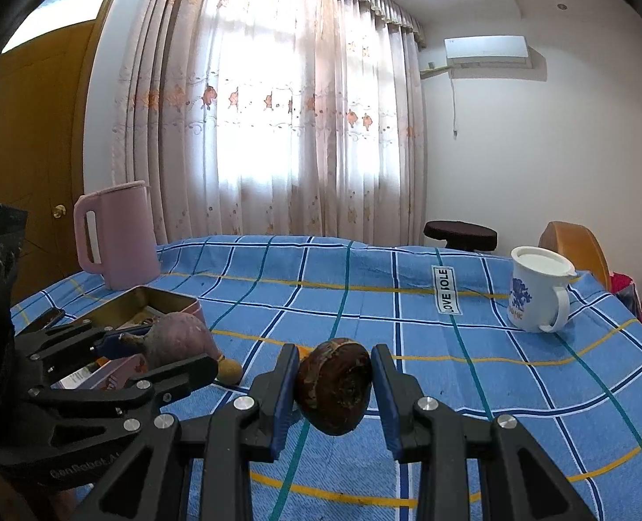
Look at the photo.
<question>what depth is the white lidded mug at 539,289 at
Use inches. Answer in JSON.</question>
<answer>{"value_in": 10.0}</answer>
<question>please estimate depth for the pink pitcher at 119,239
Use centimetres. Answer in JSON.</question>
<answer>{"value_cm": 43.2}</answer>
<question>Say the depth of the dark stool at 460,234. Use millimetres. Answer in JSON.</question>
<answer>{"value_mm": 1776}</answer>
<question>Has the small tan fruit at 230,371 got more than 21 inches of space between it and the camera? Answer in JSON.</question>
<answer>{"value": false}</answer>
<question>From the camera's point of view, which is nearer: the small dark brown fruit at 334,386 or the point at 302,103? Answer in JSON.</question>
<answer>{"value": "small dark brown fruit at 334,386"}</answer>
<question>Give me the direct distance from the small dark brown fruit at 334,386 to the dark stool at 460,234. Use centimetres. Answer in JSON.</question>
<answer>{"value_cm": 197.2}</answer>
